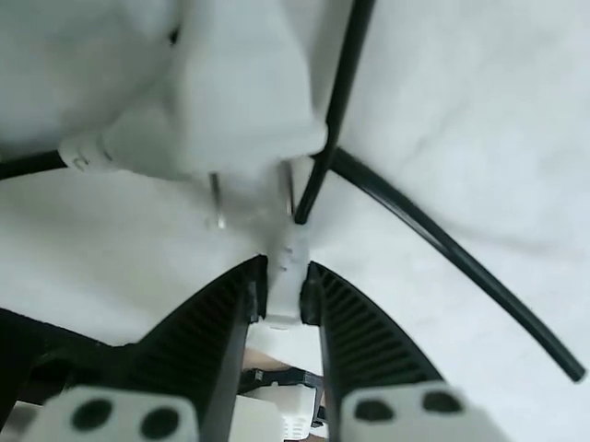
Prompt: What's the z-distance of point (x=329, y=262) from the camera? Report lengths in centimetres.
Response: around 12.6 cm

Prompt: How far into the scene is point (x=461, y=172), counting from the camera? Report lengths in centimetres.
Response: around 9.2 cm

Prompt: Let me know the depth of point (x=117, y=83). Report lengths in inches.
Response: around 3.4 in

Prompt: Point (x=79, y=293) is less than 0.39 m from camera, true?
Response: yes

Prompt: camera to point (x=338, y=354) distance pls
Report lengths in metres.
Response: around 0.092 m

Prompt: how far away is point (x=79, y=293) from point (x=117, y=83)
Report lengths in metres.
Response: around 0.112 m

